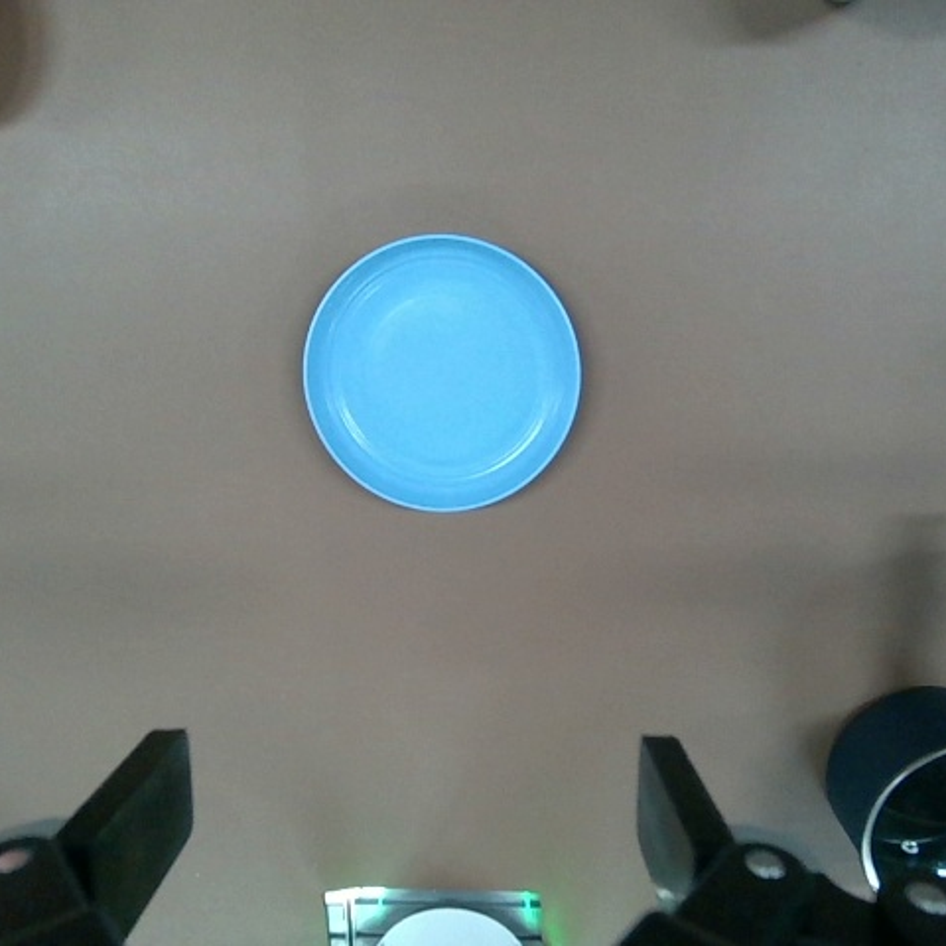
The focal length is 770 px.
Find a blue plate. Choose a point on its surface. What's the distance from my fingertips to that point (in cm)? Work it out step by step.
Where the fingertips would meet: at (421, 753), depth ≈ 16.4 cm
Blue plate: at (442, 363), depth ≈ 55.9 cm
Ahead = object depth - fingertip depth = 55.9 - 16.4 = 39.5 cm
Right of the fingertips ≈ -1.1 cm
Down from the fingertips ≈ -14.2 cm
Distance = sqrt(ahead^2 + right^2 + down^2) = sqrt(39.5^2 + (-1.1)^2 + (-14.2)^2) = 42.0 cm
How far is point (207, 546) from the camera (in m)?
0.61
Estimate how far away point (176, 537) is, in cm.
60.8
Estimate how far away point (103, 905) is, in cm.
11.5
